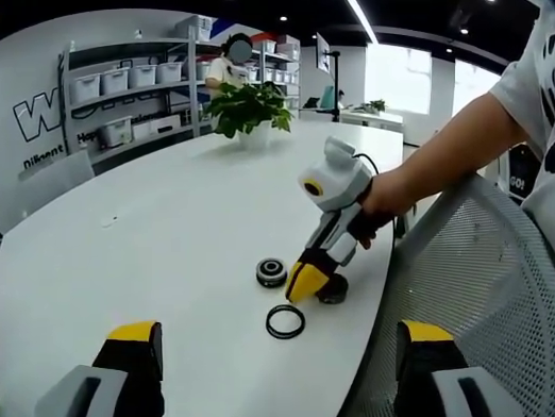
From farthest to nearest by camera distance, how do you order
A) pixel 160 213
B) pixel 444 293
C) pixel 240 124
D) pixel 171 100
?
pixel 171 100 → pixel 240 124 → pixel 160 213 → pixel 444 293

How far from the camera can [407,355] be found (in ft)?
0.224

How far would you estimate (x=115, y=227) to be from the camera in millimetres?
428

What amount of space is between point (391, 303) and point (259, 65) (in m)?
3.849

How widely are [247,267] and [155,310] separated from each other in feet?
0.491

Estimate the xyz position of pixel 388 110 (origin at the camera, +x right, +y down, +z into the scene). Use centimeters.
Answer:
(259.0, -238.3, 451.5)

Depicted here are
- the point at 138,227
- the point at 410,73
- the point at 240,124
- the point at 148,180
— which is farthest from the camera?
the point at 410,73

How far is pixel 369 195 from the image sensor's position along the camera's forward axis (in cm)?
25.3

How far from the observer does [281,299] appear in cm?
27.2

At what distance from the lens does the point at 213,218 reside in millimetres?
453

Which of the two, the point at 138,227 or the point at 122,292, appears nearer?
the point at 122,292

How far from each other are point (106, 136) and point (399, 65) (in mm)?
5688

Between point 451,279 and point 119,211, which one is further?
point 119,211

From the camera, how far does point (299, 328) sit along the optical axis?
0.229 meters

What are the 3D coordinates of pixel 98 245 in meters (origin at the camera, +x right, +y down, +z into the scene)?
(-0.388, 0.071, 0.367)

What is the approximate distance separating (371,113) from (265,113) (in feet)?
11.545

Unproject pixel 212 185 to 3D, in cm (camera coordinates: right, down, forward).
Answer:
(-18.3, -6.5, 60.9)

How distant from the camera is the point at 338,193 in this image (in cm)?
24.8

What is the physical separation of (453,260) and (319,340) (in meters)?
0.192

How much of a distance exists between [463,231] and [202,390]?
356 mm

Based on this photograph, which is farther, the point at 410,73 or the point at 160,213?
the point at 410,73

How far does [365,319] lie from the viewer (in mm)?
236

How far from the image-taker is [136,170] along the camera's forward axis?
804 millimetres
